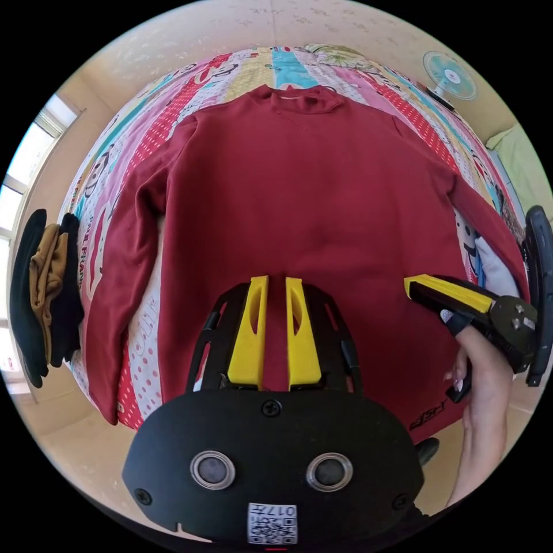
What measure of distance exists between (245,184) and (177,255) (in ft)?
0.372

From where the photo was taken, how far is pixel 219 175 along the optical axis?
0.171 metres

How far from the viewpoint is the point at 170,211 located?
0.483 feet

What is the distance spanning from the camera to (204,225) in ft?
0.543

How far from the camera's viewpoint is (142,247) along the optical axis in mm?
172

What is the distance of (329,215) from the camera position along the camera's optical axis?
170 mm

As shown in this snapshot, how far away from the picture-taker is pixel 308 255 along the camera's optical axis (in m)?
0.168

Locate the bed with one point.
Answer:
(144, 132)

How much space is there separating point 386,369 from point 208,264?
9.45 inches

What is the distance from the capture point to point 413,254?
0.161 m

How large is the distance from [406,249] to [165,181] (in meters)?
0.325

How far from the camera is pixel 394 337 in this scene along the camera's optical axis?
0.154 meters

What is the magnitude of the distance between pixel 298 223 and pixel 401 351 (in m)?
0.196

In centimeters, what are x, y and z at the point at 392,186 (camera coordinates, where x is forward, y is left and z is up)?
(16.6, -15.9, 13.2)

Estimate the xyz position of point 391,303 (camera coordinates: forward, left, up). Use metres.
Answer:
(0.159, -0.132, -0.024)
